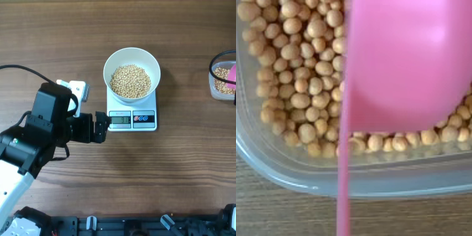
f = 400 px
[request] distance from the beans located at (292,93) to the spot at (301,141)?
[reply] 2.1 cm
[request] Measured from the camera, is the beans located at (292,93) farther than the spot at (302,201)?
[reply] no
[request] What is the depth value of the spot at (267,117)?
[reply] 15.8 cm
